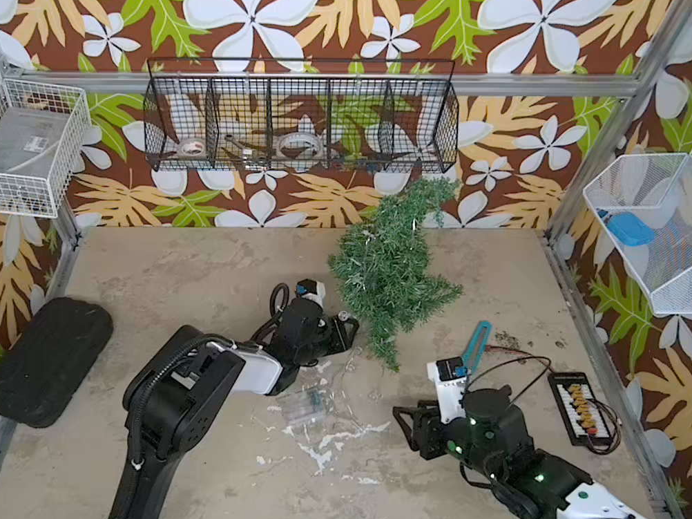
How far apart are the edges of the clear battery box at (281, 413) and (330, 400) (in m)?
0.09
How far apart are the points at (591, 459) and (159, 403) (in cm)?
77.0
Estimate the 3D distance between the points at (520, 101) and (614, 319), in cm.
49.1
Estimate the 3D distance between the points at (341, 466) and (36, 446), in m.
0.54
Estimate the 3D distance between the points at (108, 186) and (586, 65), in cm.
101.6
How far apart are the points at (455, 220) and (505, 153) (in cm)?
21.3
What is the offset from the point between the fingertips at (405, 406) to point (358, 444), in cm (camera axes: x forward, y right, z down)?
6.3, -7.0, 8.2
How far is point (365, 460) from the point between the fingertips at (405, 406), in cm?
13.0
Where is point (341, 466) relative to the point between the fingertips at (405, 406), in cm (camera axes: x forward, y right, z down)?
3.9, -10.3, 11.3
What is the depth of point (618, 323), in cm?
104.8
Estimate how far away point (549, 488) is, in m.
0.59
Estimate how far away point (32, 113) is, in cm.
95.0
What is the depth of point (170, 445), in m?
0.56
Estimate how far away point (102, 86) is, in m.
0.93
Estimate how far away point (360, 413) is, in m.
0.94
